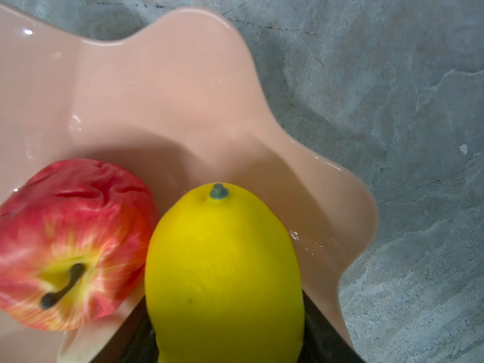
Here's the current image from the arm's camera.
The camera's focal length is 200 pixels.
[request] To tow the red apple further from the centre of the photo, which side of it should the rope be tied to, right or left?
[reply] left
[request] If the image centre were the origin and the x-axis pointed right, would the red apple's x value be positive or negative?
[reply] negative
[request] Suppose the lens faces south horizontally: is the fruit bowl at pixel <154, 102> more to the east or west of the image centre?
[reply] east
